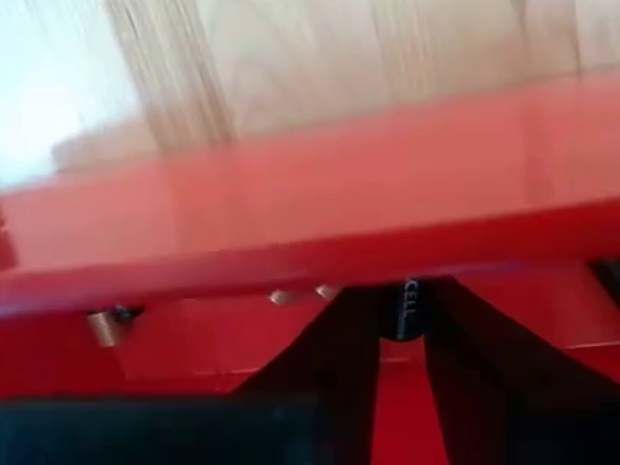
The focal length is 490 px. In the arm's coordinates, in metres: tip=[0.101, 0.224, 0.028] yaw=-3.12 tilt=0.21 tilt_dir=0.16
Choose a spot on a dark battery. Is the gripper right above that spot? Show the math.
Dark battery: pixel (403, 311)
Spot straight below the gripper: (406, 289)
Offset right in the picture ≈ 0.001 m
Offset up in the picture ≈ 0.003 m
Picture right, in the arm's axes = (cos(yaw), sin(yaw)) = (cos(-3.12), sin(-3.12)) = (-1.000, -0.022)
Picture up, in the arm's axes = (-sin(yaw), cos(yaw)) = (0.022, -1.000)
Move = offset right × picture right + offset up × picture up = 0.001 × (-1.000, -0.022) + 0.003 × (0.022, -1.000) = (-0.001, -0.003) m
New position = tip + move = (0.101, 0.224) + (-0.001, -0.003) = (0.100, 0.221) m
Length of the move = √((-0.001)² + (-0.003)²) = 0.003 m
Lined up (within 0.02 m)? 0.003 < 0.02, so yes
